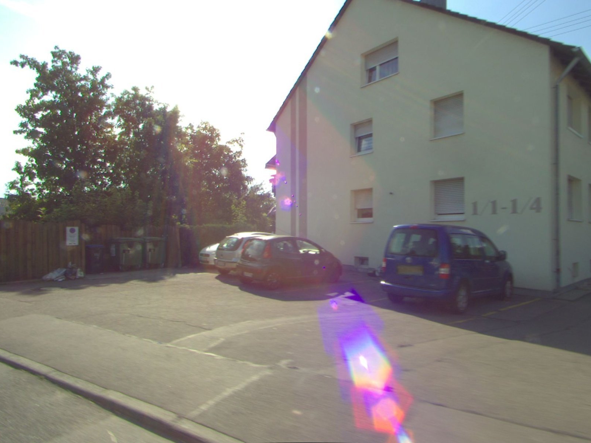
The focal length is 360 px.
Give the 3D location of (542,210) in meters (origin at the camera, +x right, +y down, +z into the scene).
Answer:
(6.78, -0.29, 9.77)

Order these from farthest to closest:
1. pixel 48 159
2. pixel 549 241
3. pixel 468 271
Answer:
pixel 48 159 > pixel 549 241 > pixel 468 271

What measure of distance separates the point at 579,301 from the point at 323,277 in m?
7.03

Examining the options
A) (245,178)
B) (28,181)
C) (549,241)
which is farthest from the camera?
(245,178)

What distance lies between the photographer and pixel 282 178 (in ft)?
61.4

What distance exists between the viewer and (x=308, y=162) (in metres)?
17.2

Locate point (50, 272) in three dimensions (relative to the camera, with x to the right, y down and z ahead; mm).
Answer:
(-7878, 1590, 11843)

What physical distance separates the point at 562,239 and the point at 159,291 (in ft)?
37.4

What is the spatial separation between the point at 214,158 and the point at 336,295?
21.1 metres

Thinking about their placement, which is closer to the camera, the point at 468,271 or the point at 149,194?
the point at 468,271

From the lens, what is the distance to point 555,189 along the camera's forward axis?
9.89 m

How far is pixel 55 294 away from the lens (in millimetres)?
8855

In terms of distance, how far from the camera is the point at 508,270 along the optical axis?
939 cm

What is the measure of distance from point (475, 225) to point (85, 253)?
13.0 m

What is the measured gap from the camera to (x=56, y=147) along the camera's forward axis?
70.9 feet

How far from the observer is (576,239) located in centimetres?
1128

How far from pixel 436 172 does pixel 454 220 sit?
1671 mm

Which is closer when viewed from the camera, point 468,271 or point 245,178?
point 468,271

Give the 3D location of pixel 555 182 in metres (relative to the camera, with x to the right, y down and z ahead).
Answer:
(7.23, -1.04, 9.90)

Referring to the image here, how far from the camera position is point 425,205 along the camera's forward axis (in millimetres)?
12467

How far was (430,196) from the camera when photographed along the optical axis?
488 inches

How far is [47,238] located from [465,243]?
487 inches

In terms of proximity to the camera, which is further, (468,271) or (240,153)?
(240,153)
